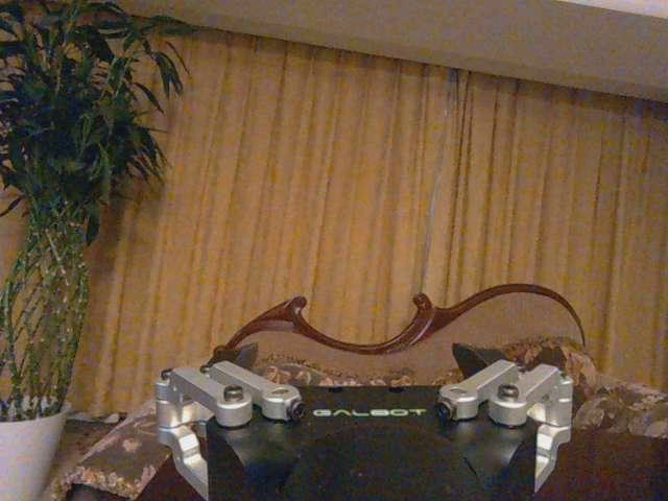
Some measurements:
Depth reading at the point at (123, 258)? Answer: 2.29 m
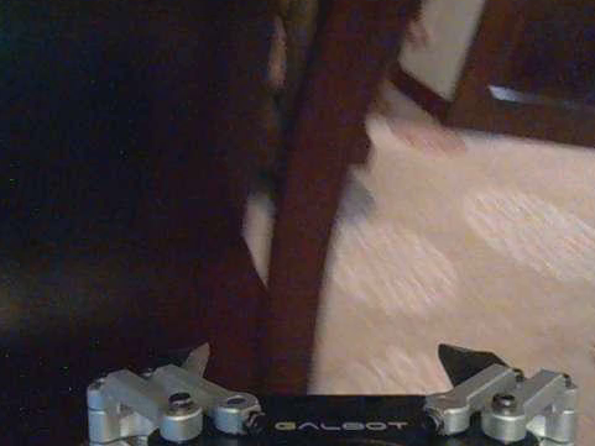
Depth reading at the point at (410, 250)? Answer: 1.17 m
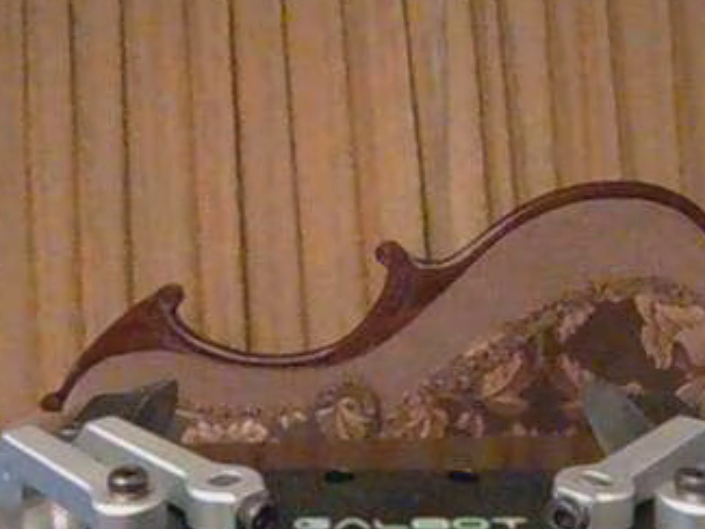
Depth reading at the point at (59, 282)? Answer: 2.73 m
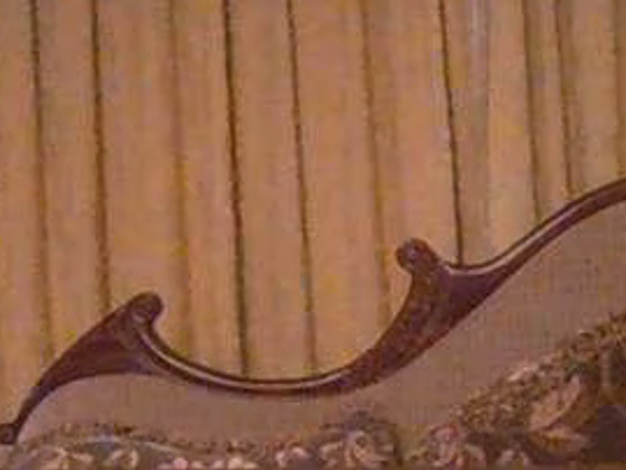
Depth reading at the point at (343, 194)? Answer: 2.33 m
